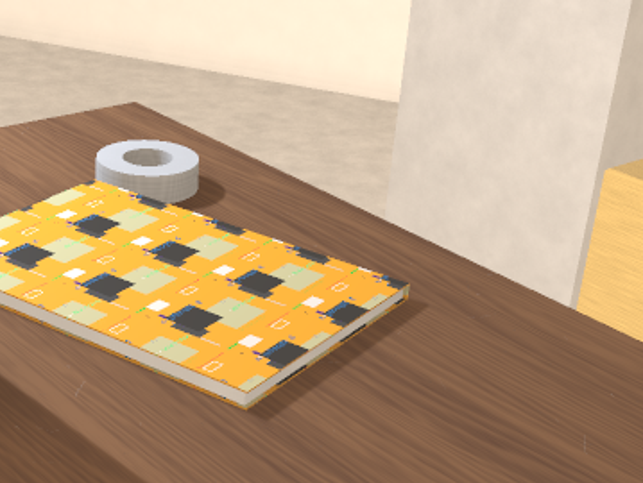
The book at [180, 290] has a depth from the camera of 0.659 metres.
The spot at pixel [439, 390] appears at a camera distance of 0.609 metres.
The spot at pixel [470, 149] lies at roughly 2.279 metres from the camera.
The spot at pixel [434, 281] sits 0.719 metres from the camera.
